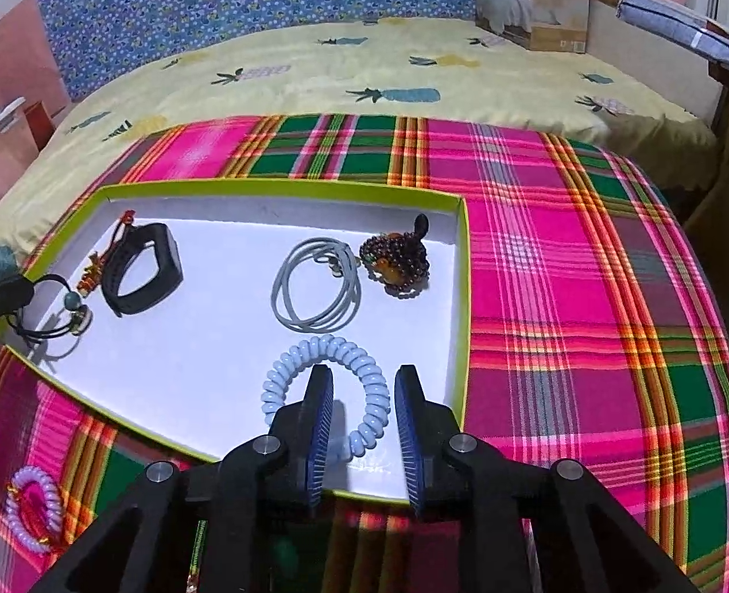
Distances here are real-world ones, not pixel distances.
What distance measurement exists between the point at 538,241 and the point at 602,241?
52mm

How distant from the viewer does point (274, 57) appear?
80.8cm

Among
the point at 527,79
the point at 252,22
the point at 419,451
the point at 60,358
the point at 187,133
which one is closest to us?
the point at 419,451

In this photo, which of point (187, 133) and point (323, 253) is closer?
point (323, 253)

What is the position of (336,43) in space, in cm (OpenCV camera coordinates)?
(-8.3, -75.1, 85.7)

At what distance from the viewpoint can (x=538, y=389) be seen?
14.4cm

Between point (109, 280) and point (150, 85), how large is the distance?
99.5 centimetres

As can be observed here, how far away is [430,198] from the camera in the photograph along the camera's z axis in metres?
0.18

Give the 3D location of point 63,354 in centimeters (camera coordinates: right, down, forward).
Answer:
(-18.9, 3.8, 16.0)

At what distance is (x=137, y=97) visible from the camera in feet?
2.39

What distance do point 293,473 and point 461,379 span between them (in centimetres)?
7.0

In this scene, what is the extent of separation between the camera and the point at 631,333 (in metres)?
0.16

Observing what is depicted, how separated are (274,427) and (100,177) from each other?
1.254ft

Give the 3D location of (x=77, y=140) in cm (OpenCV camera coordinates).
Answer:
(-70.8, -38.0, 59.2)

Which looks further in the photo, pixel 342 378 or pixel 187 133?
pixel 187 133

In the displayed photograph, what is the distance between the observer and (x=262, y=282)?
188mm

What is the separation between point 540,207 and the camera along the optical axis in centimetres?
22.3

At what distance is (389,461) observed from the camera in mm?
129

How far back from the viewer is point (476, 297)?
178 mm

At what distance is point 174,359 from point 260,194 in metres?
0.11

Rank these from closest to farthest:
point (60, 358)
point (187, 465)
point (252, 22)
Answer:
point (187, 465), point (60, 358), point (252, 22)

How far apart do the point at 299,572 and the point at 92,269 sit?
0.740ft

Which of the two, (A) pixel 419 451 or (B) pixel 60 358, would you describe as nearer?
(A) pixel 419 451
